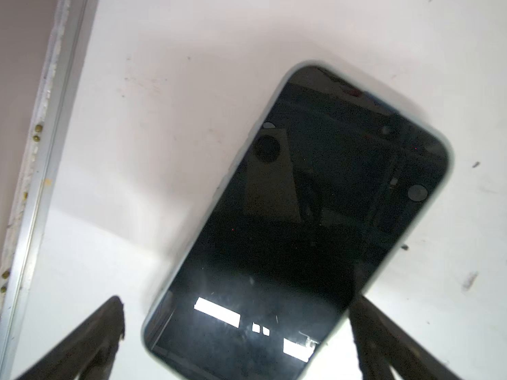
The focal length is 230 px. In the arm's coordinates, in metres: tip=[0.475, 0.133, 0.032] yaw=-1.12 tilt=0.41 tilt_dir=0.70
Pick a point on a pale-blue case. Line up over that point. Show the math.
Pale-blue case: pixel (145, 324)
Where the gripper would land: (236, 287)
Offset right in the picture ≈ -0.047 m
Offset up in the picture ≈ -0.023 m
Picture right, in the arm's axes = (cos(yaw), sin(yaw)) = (cos(-1.12), sin(-1.12)) = (0.436, -0.900)
Picture up, in the arm's axes = (-sin(yaw), cos(yaw)) = (0.900, 0.436)
Move = offset right · picture right + offset up · picture up = -0.047 · (0.436, -0.900) + (-0.023) · (0.900, 0.436) = (-0.041, 0.032) m
Goal = tip + move = (0.475, 0.133) + (-0.041, 0.032) = (0.434, 0.165) m
Length of the move = √((-0.041)² + 0.032²) = 0.052 m
Lined up already (within 0.02 m)? 0.052 ≥ 0.02, so no
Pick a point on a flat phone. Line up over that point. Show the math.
Flat phone: pixel (317, 206)
Where the gripper would land: (236, 287)
Offset right in the picture ≈ 0.036 m
Offset up in the picture ≈ 0.037 m
Picture right, in the arm's axes = (cos(yaw), sin(yaw)) = (cos(-1.12), sin(-1.12)) = (0.436, -0.900)
Picture up, in the arm's axes = (-sin(yaw), cos(yaw)) = (0.900, 0.436)
Move = offset right · picture right + offset up · picture up = 0.036 · (0.436, -0.900) + 0.037 · (0.900, 0.436) = (0.049, -0.016) m
Goal = tip + move = (0.475, 0.133) + (0.049, -0.016) = (0.524, 0.117) m
Length of the move = √(0.049² + (-0.016)²) = 0.052 m
Lined up already (within 0.02 m)? 0.052 ≥ 0.02, so no
